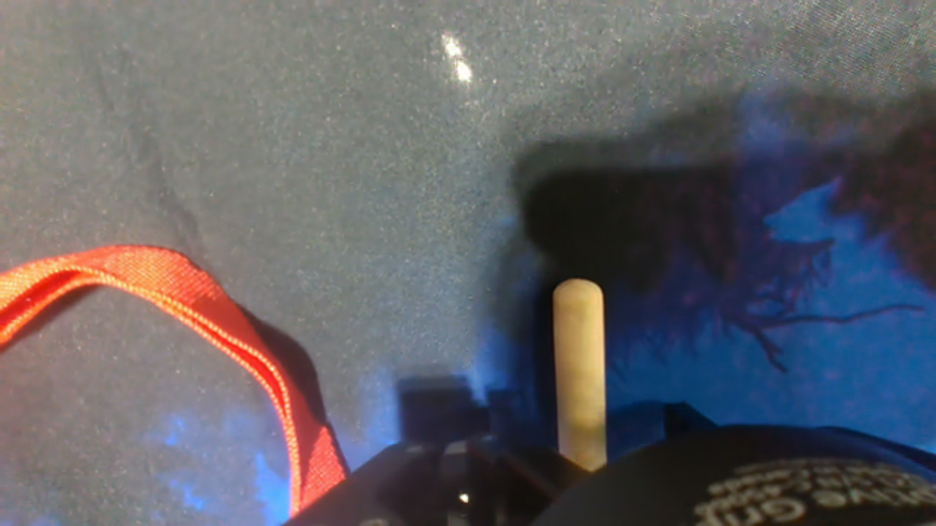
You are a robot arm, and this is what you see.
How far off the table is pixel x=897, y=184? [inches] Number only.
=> 0.0
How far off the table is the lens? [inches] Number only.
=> 8.0
